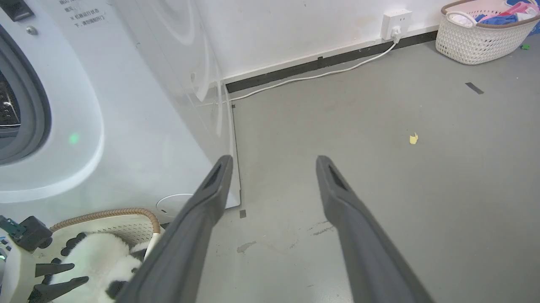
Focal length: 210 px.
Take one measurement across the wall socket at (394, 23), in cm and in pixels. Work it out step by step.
Actual span ≈ 10.7 cm
Endpoints: (382, 22), (408, 26)
Span in the image = √((408 - 382)² + (26 - 22)²) = 26 px
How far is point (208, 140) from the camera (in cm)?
40.9
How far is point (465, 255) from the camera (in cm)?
40.6
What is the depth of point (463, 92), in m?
0.669
